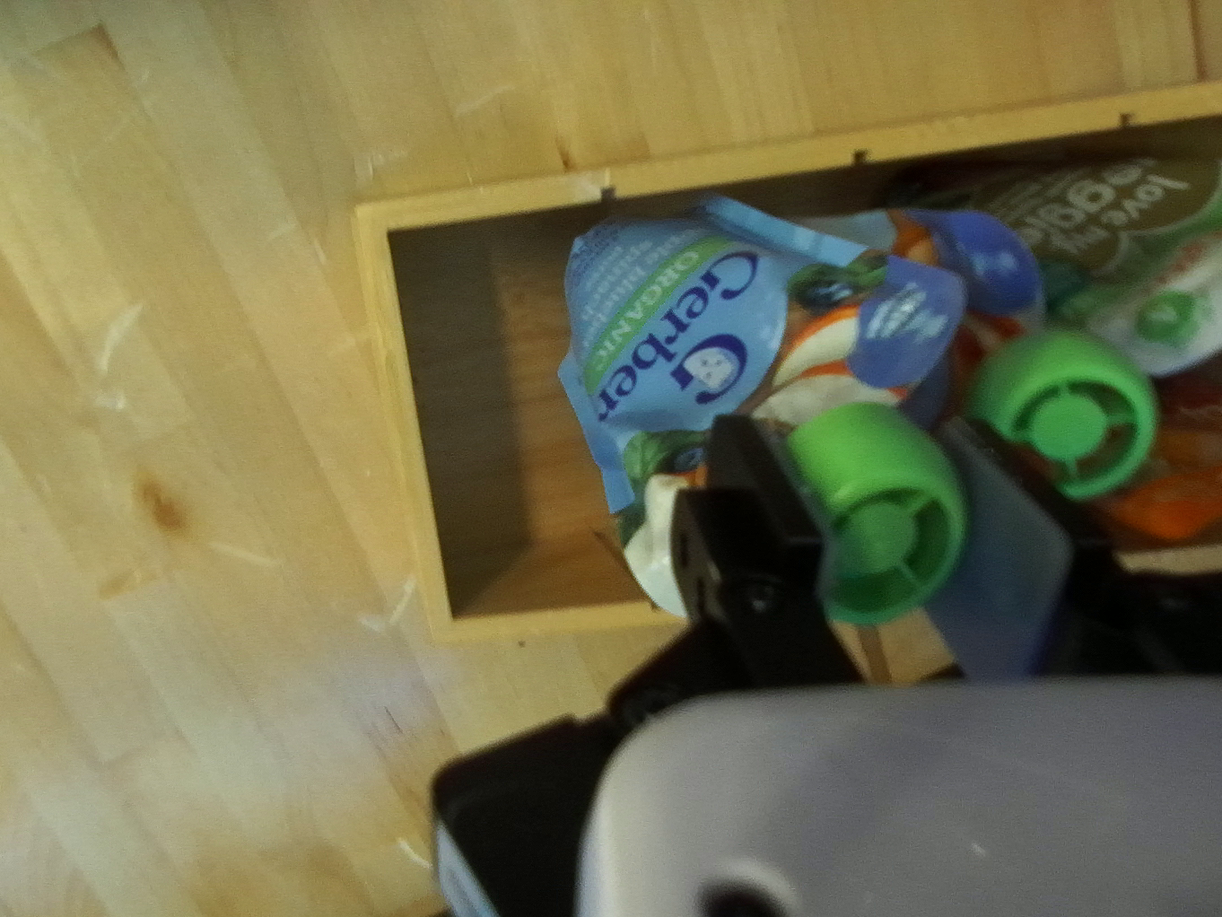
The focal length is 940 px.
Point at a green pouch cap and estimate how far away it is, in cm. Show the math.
Pixel: (877, 512)
Edges: (858, 402), (909, 611)
Size in pixels = √((909 - 858)² + (611 - 402)²) = 215 px
Actual size ≈ 3.4 cm
Distance = focal length × actual size / size in pixels = 940 × 3.4 / 215 = 14.9 cm
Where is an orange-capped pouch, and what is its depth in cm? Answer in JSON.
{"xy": [1217, 469], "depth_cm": 21.5}
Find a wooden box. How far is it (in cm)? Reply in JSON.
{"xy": [413, 449], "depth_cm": 26.2}
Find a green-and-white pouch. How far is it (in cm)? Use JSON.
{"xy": [1180, 268], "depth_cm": 20.7}
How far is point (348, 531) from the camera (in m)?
0.323
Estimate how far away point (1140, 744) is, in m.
0.083
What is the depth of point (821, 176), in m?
0.306
